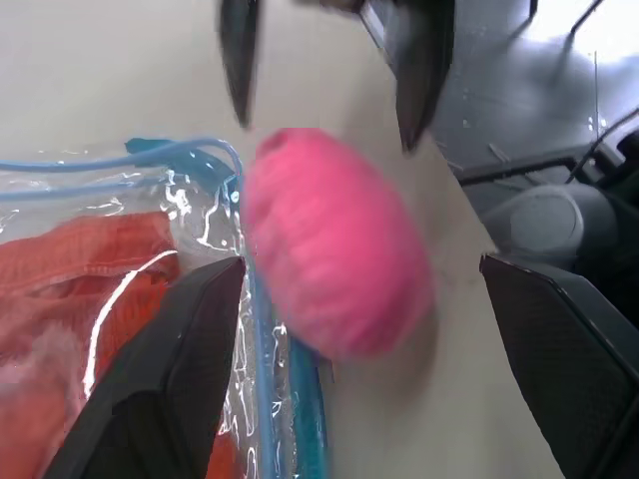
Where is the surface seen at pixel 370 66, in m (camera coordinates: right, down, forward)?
(0.040, -0.131, 0.294)

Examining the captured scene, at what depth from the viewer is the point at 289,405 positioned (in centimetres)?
15.9

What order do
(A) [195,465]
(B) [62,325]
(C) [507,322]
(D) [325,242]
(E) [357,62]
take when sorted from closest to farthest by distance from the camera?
1. (A) [195,465]
2. (C) [507,322]
3. (D) [325,242]
4. (B) [62,325]
5. (E) [357,62]

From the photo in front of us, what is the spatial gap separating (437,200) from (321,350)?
0.14 meters

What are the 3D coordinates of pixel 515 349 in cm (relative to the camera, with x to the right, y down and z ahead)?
(4.2, 2.3, 8.4)

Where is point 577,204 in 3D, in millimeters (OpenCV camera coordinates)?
(230, -33, 345)

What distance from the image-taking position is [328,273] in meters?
0.11

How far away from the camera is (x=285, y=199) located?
123mm

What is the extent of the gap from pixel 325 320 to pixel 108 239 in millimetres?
120

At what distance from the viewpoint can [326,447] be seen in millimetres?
151

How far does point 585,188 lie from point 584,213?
0.128 feet

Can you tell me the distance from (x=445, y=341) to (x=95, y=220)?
172mm

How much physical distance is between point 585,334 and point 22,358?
0.18 meters

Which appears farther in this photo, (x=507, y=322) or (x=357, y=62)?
(x=357, y=62)

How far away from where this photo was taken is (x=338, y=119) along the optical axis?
0.26 metres

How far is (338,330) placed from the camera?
0.11 meters

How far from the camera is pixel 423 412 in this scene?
0.526 feet

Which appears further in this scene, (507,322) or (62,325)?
(62,325)

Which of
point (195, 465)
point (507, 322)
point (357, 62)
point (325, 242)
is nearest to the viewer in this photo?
point (195, 465)

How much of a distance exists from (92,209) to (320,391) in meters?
0.15

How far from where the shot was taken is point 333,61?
0.30 meters

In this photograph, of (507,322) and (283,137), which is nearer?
(507,322)

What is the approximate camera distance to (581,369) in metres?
0.06
